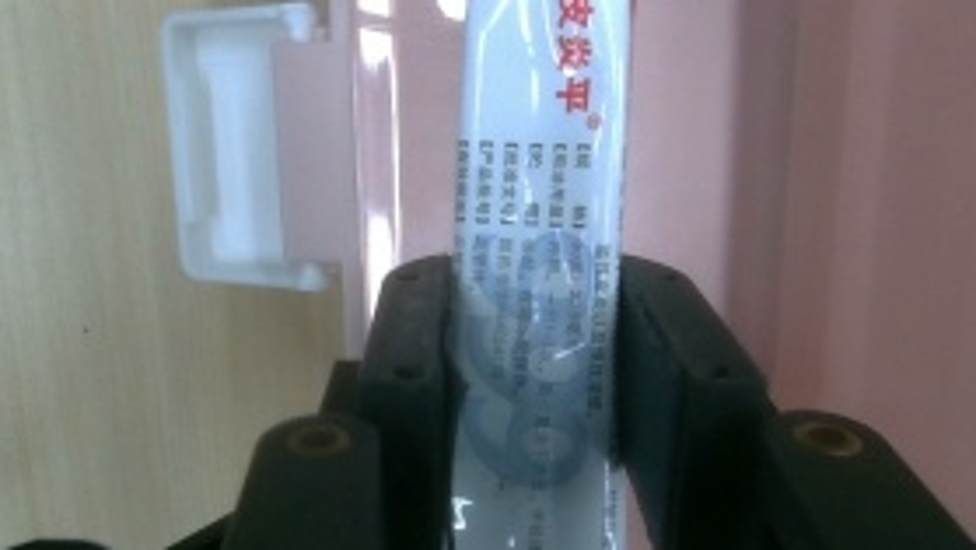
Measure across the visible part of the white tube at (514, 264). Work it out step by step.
Actual size: about 1.8 cm
Edges: (455, 259), (619, 273)
Size in pixels = sqrt((619 - 455)^2 + (273 - 259)^2) = 165 px
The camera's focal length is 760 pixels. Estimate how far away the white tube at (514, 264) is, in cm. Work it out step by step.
Distance from the camera = focal length * actual size / size in pixels = 760 * 1.8 / 165 = 8.3 cm
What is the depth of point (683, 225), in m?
0.261
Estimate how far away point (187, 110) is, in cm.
13.1
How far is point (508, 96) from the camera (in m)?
0.075
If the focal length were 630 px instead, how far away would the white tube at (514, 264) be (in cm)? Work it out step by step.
Distance from the camera = focal length * actual size / size in pixels = 630 * 1.8 / 165 = 6.9 cm
